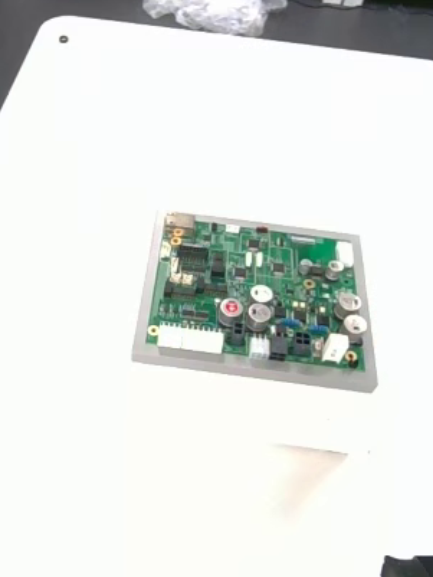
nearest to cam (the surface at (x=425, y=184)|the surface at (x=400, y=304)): The surface at (x=400, y=304).
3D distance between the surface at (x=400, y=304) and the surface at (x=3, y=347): 46.6 cm.
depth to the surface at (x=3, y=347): 58.9 cm.
